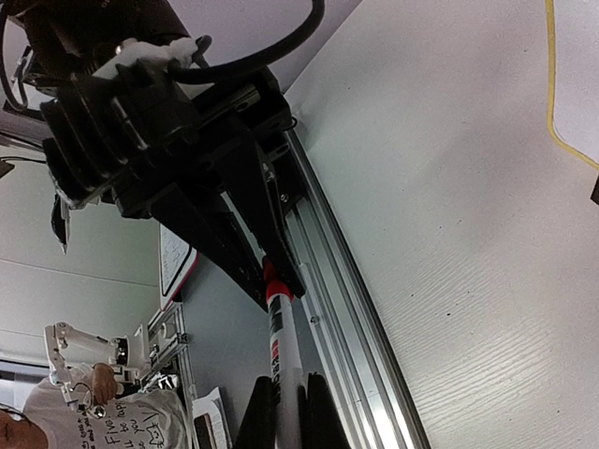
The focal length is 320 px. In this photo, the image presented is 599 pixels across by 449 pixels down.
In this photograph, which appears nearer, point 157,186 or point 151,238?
point 157,186

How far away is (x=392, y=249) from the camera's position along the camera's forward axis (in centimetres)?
36.4

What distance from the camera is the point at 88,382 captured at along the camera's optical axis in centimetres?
76.6

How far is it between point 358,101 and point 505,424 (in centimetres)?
45.2

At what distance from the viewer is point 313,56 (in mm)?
589

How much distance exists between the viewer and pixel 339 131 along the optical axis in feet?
1.56

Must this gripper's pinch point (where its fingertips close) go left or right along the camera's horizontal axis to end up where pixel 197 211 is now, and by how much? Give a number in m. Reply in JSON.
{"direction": "left", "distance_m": 0.044}

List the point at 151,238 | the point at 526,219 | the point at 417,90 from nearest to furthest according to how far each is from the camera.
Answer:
the point at 526,219 < the point at 417,90 < the point at 151,238

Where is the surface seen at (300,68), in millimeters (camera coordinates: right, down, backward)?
(17, -318, -606)

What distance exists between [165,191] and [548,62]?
1.234 feet

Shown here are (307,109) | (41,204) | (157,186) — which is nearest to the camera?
(157,186)

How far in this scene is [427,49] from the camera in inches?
14.47

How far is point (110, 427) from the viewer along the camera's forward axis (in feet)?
2.37

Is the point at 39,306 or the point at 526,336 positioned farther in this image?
the point at 39,306

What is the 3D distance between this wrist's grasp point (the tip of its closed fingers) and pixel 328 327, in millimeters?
322

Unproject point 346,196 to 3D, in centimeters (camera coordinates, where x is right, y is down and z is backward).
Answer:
(7.5, -3.8, -43.9)

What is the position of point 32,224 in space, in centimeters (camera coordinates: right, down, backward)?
(-133.3, 0.1, -128.2)

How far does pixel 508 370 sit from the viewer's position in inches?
9.00

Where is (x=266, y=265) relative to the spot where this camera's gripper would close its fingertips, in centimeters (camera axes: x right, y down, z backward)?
(-1.6, -3.1, -6.9)

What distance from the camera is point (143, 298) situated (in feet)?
5.47

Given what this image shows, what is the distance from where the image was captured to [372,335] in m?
0.35

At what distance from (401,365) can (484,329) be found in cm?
10.4

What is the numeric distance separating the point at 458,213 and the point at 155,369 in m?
0.92

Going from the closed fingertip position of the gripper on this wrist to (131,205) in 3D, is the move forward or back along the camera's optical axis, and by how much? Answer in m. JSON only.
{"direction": "forward", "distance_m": 0.040}

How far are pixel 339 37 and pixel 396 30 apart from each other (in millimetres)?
137

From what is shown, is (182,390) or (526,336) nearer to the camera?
(526,336)

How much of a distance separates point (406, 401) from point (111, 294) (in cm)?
170.0
